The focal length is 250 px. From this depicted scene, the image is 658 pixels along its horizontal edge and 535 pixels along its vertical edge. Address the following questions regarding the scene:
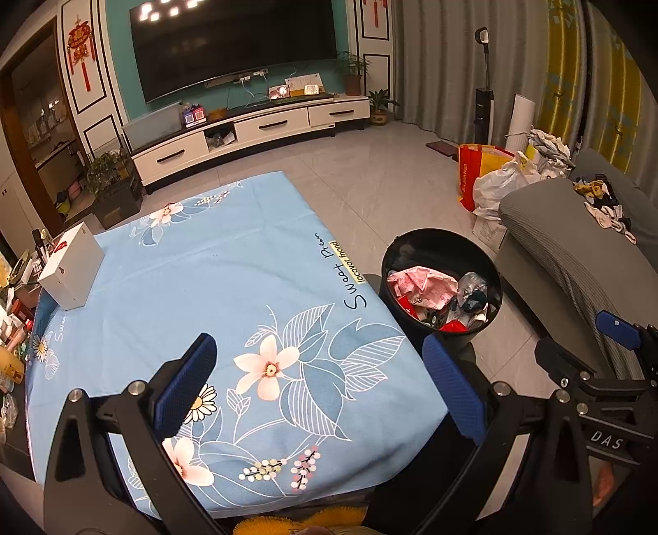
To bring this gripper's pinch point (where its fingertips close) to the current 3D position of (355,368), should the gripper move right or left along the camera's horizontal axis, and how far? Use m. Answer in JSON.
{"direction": "right", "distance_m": 0.047}

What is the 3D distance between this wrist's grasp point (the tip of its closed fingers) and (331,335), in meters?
0.210

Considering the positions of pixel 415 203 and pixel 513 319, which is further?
pixel 415 203

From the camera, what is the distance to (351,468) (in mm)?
212

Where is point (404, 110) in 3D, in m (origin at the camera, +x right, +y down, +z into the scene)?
(0.932, -1.660, 2.274)

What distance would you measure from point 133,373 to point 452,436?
18.57 inches

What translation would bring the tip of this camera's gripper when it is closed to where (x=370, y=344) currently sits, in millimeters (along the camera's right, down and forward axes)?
(68, 71, 186)

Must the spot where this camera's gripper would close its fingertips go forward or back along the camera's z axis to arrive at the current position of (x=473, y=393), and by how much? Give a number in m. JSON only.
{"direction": "back", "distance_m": 0.068}

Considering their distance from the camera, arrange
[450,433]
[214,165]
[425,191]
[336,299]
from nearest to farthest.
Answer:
1. [450,433]
2. [336,299]
3. [425,191]
4. [214,165]

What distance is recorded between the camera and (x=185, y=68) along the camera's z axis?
1316 millimetres

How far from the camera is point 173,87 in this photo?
1.373 meters

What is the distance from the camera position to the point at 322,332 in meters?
0.335

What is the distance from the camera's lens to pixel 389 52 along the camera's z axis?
1.843 meters

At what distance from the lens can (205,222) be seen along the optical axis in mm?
536

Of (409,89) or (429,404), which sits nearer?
(429,404)

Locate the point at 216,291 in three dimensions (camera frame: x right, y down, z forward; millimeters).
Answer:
(-169, 46, 396)

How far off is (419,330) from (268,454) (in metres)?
0.255

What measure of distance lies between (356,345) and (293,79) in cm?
226.4

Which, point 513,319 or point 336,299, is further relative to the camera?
point 513,319

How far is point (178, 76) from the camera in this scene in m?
1.336

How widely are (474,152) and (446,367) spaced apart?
52.10 inches

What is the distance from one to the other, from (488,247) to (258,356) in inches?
43.78

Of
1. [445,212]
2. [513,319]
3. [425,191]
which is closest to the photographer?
[513,319]

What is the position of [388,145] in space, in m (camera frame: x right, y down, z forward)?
(0.574, -0.968, 1.858)

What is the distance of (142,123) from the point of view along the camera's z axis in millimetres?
1327

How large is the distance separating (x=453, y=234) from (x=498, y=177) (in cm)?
66.1

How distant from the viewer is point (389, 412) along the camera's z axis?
0.252m
